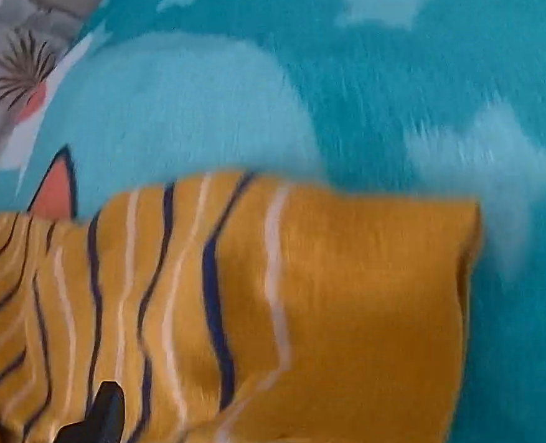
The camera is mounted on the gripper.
depth check: the blanket at (x=446, y=81) beyond the spot at (x=270, y=165)? (yes/no)
=> No.
What is the Euclidean distance between the blanket at (x=446, y=81) and the spot at (x=343, y=162)? Report lengths in centimetres. A rough figure will do. Number only.
=> 5
Distance of the spot at (x=64, y=84) from the lens? Report lengths in centimetres. A rough figure will do. Number only.
=> 29
Camera-to-spot at (x=430, y=147) range? Report lengths in centimetres. A rough figure will do. Number only.
=> 12
How far are the spot at (x=213, y=121) and the spot at (x=64, y=84) from each other? Report lengths in centimetres. A rough figure will do. Number only.
=> 21
Estimate how far the spot at (x=430, y=147) lies from the spot at (x=270, y=165) in the physical scene. Report lengths in centimetres. A rough figure will do. Number only.
=> 6
From where the camera sits, does the spot at (x=343, y=162) lie nearer than the spot at (x=492, y=399)? (yes/no)
=> No.
What's the camera depth reading for the spot at (x=213, y=121)? Report lengths in centimetres. A rough figure will do. Number only.
=> 17
